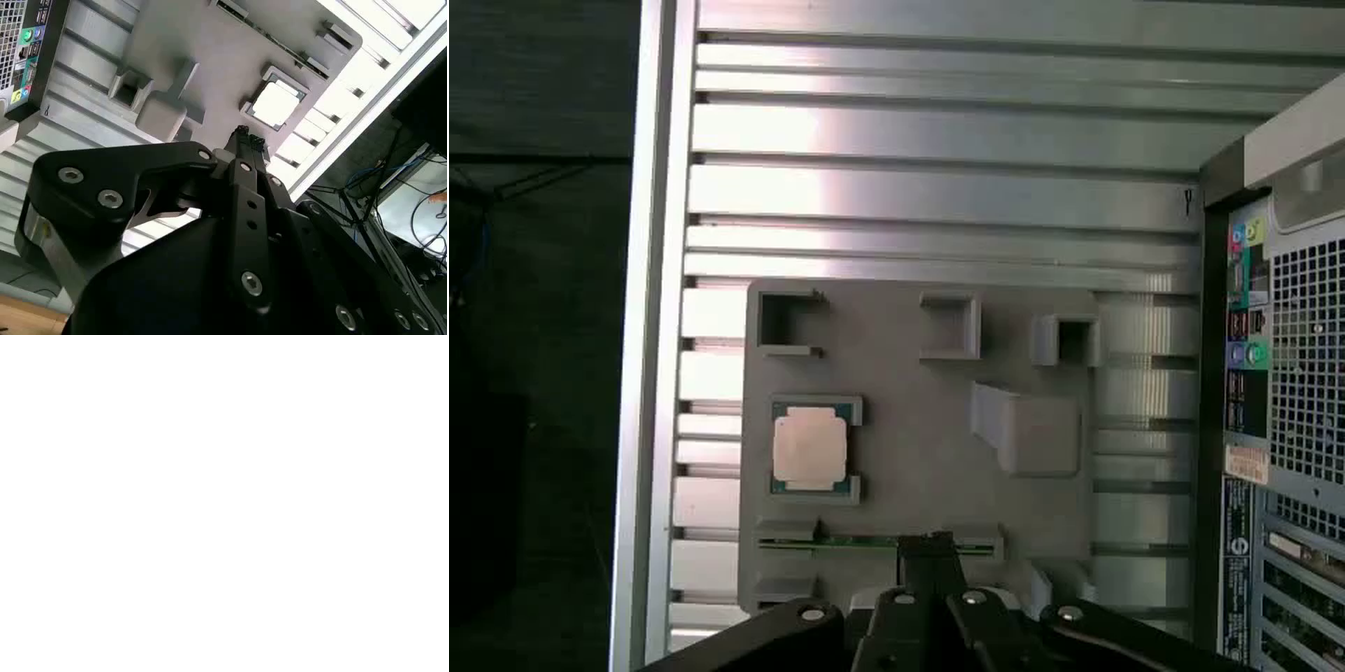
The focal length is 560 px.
Using depth, how far is the single cpu located at (810, 448) from the tray located at (911, 419)? Tell me briefly.
Answer: approx 6.4 cm
Okay, the spot at (572, 208) versus the single cpu located at (810, 448): which one's closer to the camera? Tell me briefly.
Answer: The single cpu located at (810, 448), I think.
Is the camera more than 20 cm away from the memory stick located at (855, 539)? Return a boolean.
Answer: true
Work out how far the tray located at (911, 419) is from the camera's viewpoint. Tell me briefly.
Answer: It's 34.4 cm away.
Tell which is farther away: the spot at (1312, 140) or the desk located at (941, 155). Tell me briefly.
Answer: The desk located at (941, 155).
Where along the depth axis is the spot at (723, 58), counting from the camera? Tell me briefly.
Answer: 35.8 cm, roughly.
Could you tell me how far apart the memory stick located at (855, 539) and the desk located at (941, 155) really are? Tell me briefly.
Answer: Estimated: 24.4 cm.
